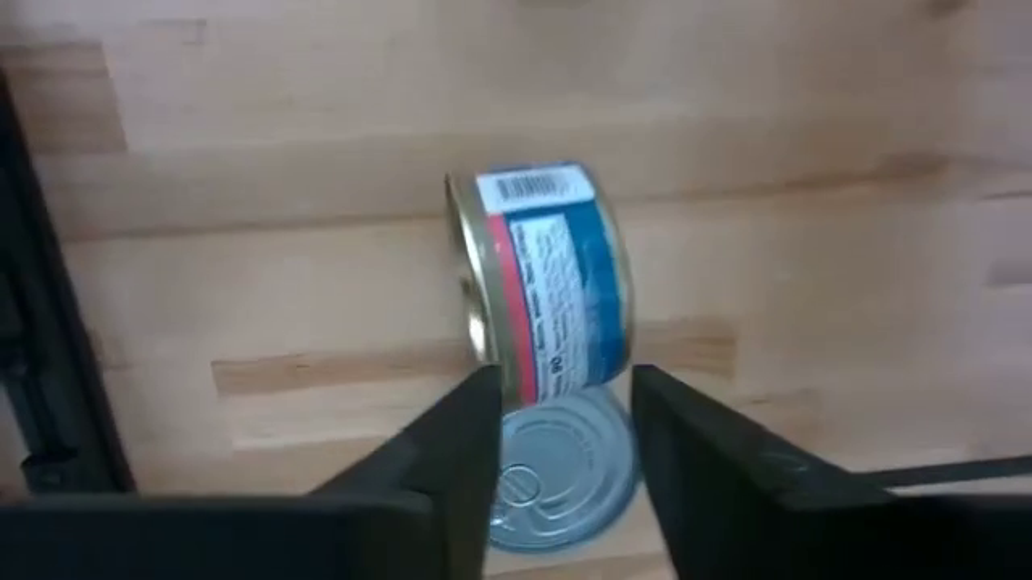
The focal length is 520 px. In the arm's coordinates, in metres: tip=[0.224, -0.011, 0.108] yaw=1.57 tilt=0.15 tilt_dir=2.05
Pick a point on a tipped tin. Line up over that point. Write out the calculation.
Tipped tin: at (540, 298)
Where the gripper would land: (544, 337)
Offset right in the image ≈ -0.001 m
Offset up in the image ≈ 0.011 m
Image right, in the arm's axes = (cos(yaw), sin(yaw)) = (cos(1.57), sin(1.57)) = (0.001, 1.000)
Image up, in the arm's axes = (-sin(yaw), cos(yaw)) = (-1.000, 0.001)
Move = offset right × image right + offset up × image up = -0.001 × (0.001, 1.000) + 0.011 × (-1.000, 0.001) = (-0.011, -0.001) m
New position = tip + move = (0.224, -0.011) + (-0.011, -0.001) = (0.213, -0.012) m
Distance to move = √((-0.011)² + (-0.001)²) = 0.011 m
Lined up to begin with (within 0.02 m)? 0.011 < 0.02, so yes
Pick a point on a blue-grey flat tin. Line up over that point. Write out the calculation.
Blue-grey flat tin: at (549, 469)
Where the gripper would land: (544, 337)
Offset right in the image ≈ 0.012 m
Offset up in the image ≈ -0.083 m
Image right, in the arm's axes = (cos(yaw), sin(yaw)) = (cos(1.57), sin(1.57)) = (0.001, 1.000)
Image up, in the arm's axes = (-sin(yaw), cos(yaw)) = (-1.000, 0.001)
Move = offset right × image right + offset up × image up = 0.012 × (0.001, 1.000) + (-0.083) × (-1.000, 0.001) = (0.083, 0.012) m
New position = tip + move = (0.224, -0.011) + (0.083, 0.012) = (0.307, 0.001) m
Distance to move = √(0.083² + 0.012²) = 0.084 m
Lined up to begin with (within 0.02 m)? 0.084 ≥ 0.02, so no
